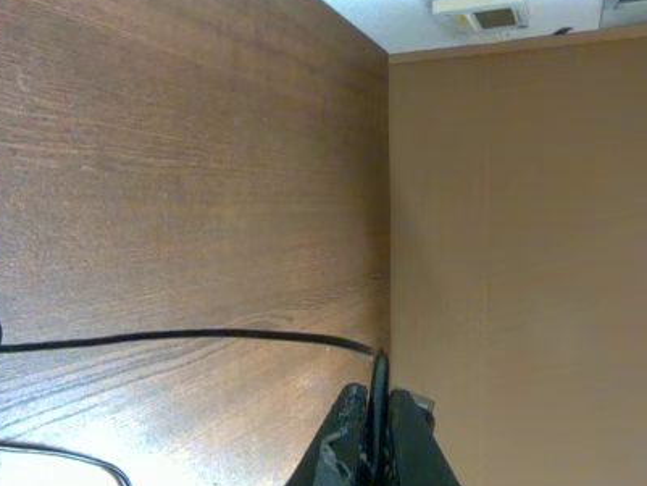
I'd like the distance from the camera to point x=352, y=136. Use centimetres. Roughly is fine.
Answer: It's about 82 cm away.
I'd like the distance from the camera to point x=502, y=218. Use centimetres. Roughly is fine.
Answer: It's about 90 cm away.
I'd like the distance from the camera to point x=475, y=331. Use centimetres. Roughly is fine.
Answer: It's about 93 cm away.
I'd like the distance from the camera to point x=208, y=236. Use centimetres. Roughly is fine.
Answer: It's about 51 cm away.
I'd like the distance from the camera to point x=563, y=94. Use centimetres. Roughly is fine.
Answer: It's about 85 cm away.
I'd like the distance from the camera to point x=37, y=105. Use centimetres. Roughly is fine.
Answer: It's about 36 cm away.
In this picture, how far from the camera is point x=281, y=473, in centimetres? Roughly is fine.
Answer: The depth is 64 cm.
